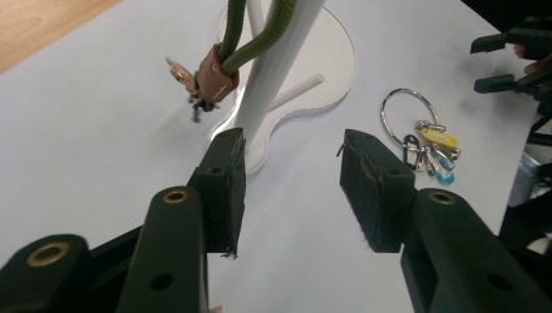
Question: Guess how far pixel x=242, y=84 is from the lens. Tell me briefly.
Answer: The camera is 303 mm from pixel x=242, y=84.

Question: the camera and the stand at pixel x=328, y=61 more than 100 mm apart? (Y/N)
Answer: Y

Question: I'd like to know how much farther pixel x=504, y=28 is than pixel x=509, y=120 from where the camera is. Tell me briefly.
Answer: Close to 123 mm.

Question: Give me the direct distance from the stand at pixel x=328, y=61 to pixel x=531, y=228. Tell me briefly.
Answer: Best guess: 467 mm.

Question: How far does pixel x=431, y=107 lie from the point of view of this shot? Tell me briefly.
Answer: Roughly 374 mm.

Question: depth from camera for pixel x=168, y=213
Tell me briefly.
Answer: It's 63 mm away.

